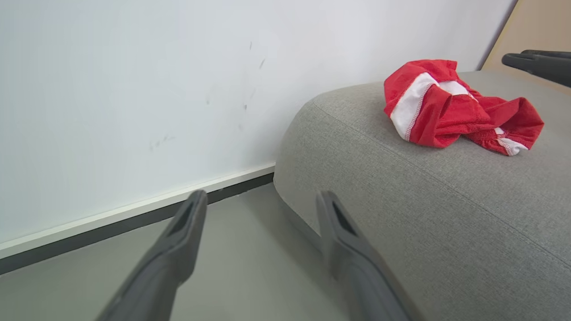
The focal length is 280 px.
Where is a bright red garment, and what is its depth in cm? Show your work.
Position in the image: (439, 110)
Opposite edges: (385, 97), (538, 114)
Apparent span = sqrt((538 - 385)**2 + (114 - 97)**2) = 154 px
Physical span ~ 21.1 cm
Depth = focal length * physical span / apparent span = 280 * 21.1 / 154 = 38.4 cm
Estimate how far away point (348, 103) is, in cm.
49.5
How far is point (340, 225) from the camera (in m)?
0.100
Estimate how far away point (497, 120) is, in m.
0.391
